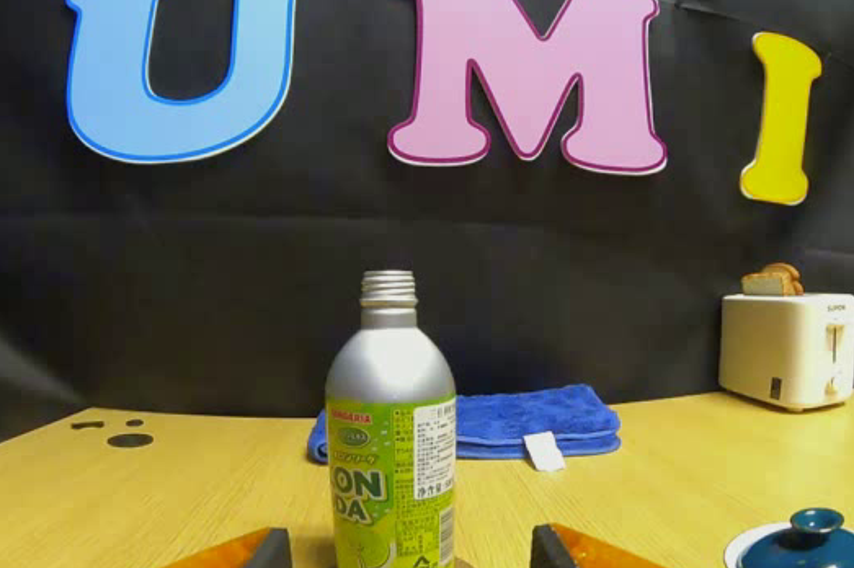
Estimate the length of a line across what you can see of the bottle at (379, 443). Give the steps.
Actual size ≈ 5.9 cm
Edge pixels: (329, 445), (456, 441)
Size in the image = √((456 − 329)² + (445 − 441)²) = 127 px
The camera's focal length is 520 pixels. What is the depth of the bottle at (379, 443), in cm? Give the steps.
Distance = focal length × actual size ÷ size in the image = 520 × 5.9 ÷ 127 = 24.2 cm
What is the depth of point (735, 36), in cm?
61.2
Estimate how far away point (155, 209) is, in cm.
57.5
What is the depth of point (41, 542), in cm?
25.2
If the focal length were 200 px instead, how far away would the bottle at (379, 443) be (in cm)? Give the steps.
Distance = focal length × actual size ÷ size in the image = 200 × 5.9 ÷ 127 = 9.3 cm
